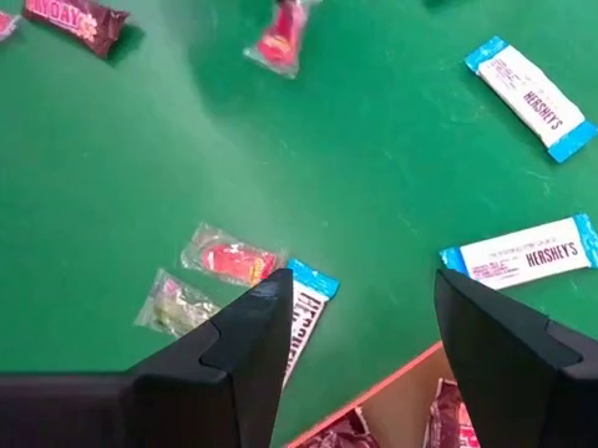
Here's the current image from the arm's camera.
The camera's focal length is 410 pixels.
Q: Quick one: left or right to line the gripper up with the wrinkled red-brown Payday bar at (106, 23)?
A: Left.
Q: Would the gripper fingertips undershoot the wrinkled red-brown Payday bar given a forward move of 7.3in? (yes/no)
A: Yes.
